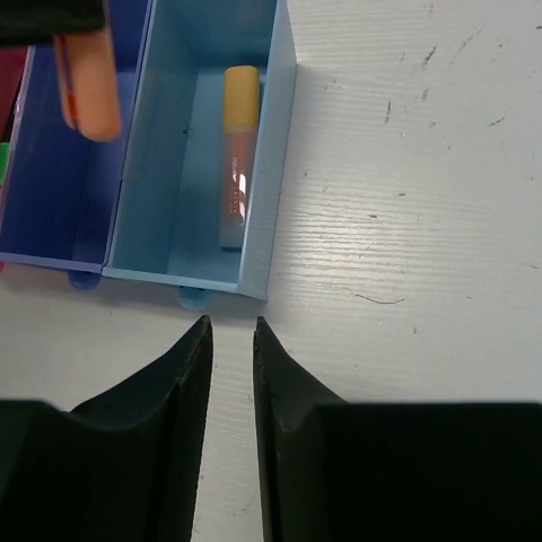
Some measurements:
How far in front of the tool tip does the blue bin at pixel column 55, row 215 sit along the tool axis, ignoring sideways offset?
5.3in
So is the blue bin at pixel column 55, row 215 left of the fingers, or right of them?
left
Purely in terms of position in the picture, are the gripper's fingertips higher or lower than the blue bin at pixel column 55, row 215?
lower
